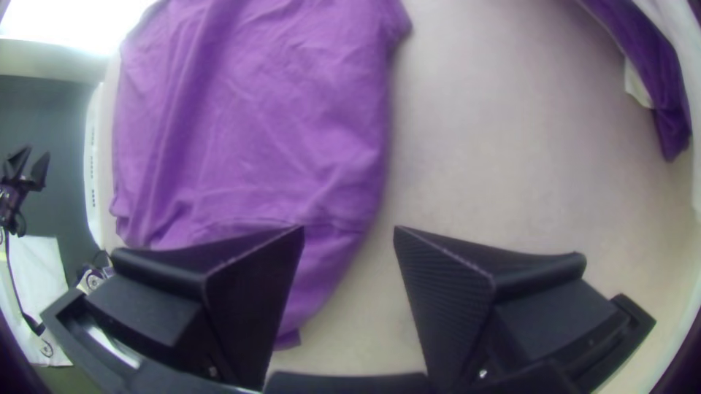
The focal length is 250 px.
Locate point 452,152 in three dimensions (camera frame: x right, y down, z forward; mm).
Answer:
(52, -8, 123)

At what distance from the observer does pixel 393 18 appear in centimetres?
12.9

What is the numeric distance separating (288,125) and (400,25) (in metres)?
0.09

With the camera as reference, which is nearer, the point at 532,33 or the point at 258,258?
the point at 258,258

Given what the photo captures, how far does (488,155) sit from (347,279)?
11.0cm

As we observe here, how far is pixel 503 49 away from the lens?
0.11 m

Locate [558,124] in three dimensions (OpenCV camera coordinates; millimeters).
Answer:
(111, -23, 99)

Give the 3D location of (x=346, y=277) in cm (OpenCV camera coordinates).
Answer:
(-0.3, 6.9, 14.7)

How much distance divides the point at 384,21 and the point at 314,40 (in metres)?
0.05

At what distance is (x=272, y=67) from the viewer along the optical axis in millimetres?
162

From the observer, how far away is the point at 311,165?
5.77 inches

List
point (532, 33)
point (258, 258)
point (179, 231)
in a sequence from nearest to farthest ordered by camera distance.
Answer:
1. point (258, 258)
2. point (532, 33)
3. point (179, 231)

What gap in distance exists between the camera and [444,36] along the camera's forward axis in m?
0.12

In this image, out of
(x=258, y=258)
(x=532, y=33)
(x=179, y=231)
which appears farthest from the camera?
(x=179, y=231)

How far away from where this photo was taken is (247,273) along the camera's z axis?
5.5cm

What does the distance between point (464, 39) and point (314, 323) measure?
21.1cm

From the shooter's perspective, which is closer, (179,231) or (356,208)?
(356,208)

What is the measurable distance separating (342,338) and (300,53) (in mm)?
199

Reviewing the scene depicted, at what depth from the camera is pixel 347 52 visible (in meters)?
0.14

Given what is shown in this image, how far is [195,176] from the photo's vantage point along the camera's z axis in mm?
201

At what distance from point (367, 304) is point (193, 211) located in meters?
0.17

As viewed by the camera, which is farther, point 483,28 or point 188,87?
point 188,87

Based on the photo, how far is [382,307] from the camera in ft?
0.45
